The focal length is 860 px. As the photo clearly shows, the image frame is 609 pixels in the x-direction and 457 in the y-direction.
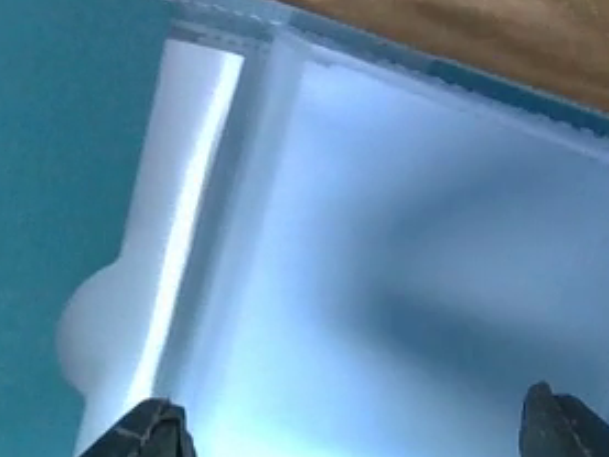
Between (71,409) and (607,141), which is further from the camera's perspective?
(71,409)

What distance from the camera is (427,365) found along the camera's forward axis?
11.7cm

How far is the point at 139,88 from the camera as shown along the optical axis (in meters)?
0.12

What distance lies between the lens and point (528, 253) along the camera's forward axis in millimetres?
110

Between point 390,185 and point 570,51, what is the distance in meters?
0.03

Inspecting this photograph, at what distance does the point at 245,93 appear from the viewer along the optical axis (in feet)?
0.39

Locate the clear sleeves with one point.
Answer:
(462, 258)

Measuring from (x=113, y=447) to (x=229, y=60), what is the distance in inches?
2.23

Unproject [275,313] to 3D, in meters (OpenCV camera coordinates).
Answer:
(-0.004, 0.012, 0.124)

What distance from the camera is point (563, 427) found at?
8.4 centimetres

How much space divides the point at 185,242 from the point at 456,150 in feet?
0.14

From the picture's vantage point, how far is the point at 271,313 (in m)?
0.12

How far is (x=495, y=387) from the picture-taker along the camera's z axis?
115 mm

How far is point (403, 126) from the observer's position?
0.11 metres

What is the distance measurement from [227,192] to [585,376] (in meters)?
0.06

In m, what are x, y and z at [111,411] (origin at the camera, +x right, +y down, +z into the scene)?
(-0.029, 0.027, 0.133)
